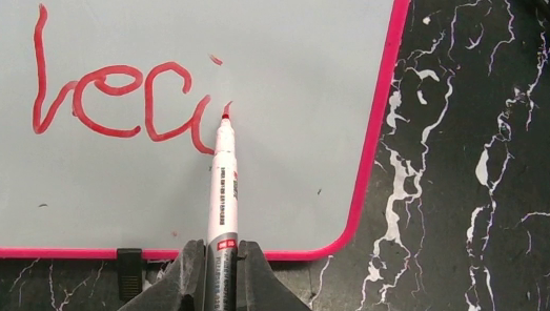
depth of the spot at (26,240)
0.229 m.

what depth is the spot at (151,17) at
0.183 m.

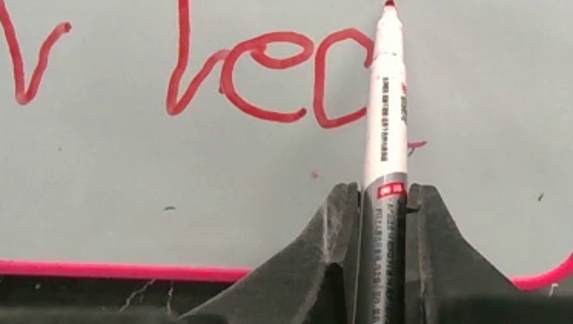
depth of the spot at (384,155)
0.150 m.

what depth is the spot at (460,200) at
0.243 m.

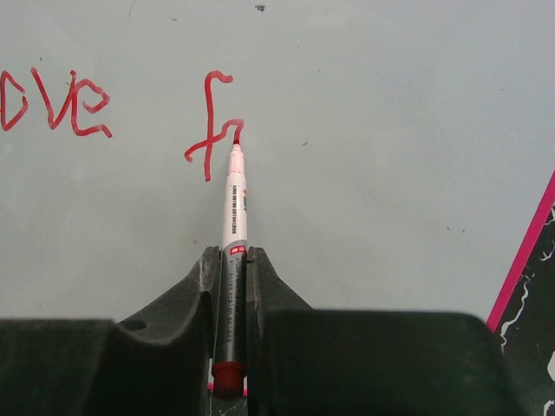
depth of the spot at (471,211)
0.205 m.

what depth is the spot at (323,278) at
0.231 m.

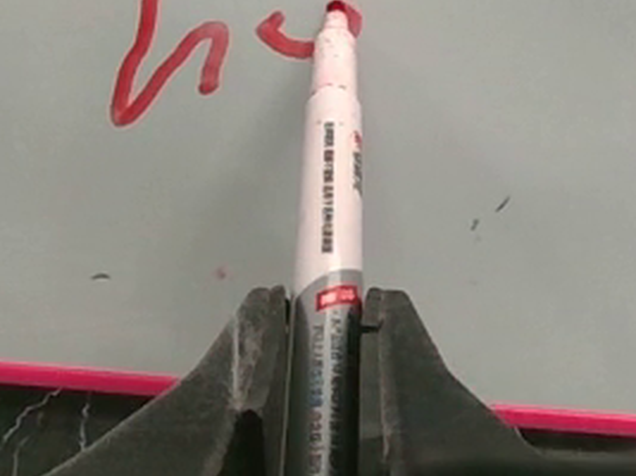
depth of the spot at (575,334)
0.241 m.

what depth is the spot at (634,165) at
0.216 m.

